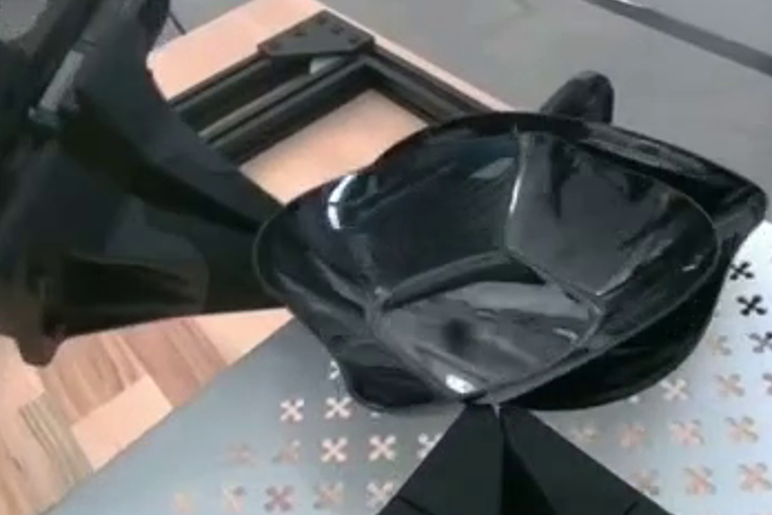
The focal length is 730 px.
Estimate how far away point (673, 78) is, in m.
1.810
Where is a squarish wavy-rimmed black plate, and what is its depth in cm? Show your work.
Position in the image: (493, 243)
Edge pixels: (256, 264), (728, 258)
Apparent size = √((728 - 256)² + (264 - 258)²) = 472 px
Physical size ≈ 10.3 cm
Depth = focal length × physical size / apparent size = 730 × 10.3 / 472 = 15.9 cm
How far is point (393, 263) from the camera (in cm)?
16.1
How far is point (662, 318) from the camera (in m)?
0.145
